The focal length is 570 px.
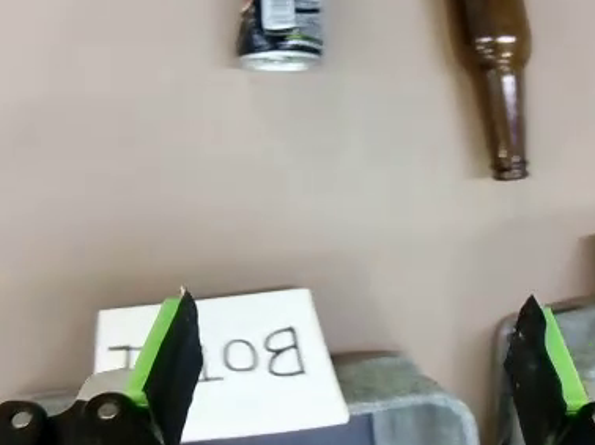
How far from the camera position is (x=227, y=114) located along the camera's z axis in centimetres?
32.2

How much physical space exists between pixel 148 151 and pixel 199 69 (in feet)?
0.182

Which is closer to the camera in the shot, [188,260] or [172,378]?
[172,378]

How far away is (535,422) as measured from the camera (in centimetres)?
11.4

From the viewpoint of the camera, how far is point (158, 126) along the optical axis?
315 millimetres

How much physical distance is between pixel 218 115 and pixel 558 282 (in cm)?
26.0

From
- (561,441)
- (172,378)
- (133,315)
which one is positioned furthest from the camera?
(133,315)

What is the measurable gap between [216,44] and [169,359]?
0.236 meters

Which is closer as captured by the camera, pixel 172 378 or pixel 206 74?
pixel 172 378

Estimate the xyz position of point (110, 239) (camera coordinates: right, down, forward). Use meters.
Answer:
(-0.106, 0.011, 0.314)

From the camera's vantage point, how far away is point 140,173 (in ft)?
1.033

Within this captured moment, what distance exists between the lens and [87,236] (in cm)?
31.0

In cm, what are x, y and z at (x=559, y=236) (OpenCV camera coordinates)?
(18.5, 1.2, 37.5)

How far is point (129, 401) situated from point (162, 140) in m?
0.231

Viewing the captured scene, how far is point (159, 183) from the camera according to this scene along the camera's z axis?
1.041ft

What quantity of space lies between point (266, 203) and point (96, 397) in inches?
9.06

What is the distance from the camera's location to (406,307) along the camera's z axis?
0.353 meters

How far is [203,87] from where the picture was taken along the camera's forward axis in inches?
12.55

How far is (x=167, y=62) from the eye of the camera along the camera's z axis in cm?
31.4

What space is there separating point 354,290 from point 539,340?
224 mm

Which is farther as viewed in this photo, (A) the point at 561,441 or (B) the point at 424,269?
(B) the point at 424,269

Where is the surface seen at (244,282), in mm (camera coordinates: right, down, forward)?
(-31, 35, 331)

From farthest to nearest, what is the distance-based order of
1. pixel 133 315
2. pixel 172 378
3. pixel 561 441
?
pixel 133 315
pixel 172 378
pixel 561 441
